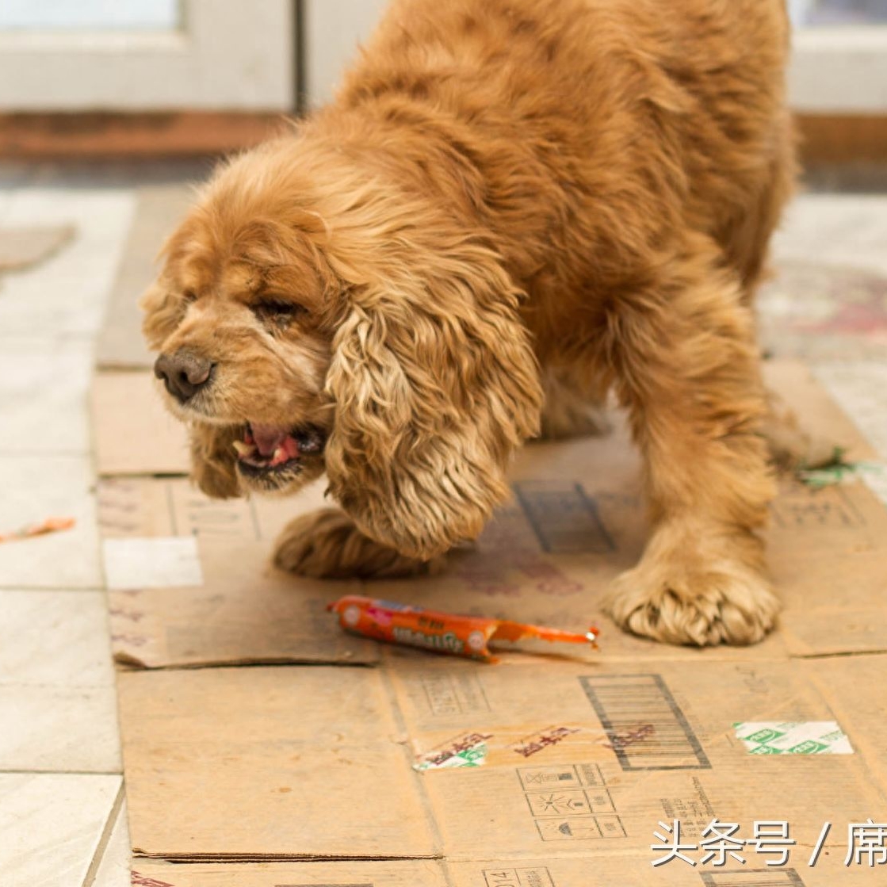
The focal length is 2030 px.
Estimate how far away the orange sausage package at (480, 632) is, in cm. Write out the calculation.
Endpoints: (330, 610), (596, 646)
Actual size ≈ 28.0 cm
Size in pixels = √((596 − 330)² + (646 − 610)²) = 268 px
Distance from the camera = focal length × actual size ÷ size in pixels = 2030 × 28.0 ÷ 268 = 212.1 cm
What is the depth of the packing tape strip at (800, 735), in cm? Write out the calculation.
Endpoints: (736, 737), (848, 738)
Actual size ≈ 10.5 cm
Size in pixels = √((848 − 736)² + (738 − 737)²) = 112 px
Distance from the camera = focal length × actual size ÷ size in pixels = 2030 × 10.5 ÷ 112 = 190.3 cm
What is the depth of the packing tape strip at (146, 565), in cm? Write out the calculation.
Endpoints: (103, 564), (200, 561)
Actual size ≈ 11.2 cm
Size in pixels = √((200 − 103)² + (564 − 561)²) = 97 px
Distance from the camera = focal length × actual size ÷ size in pixels = 2030 × 11.2 ÷ 97 = 234.4 cm
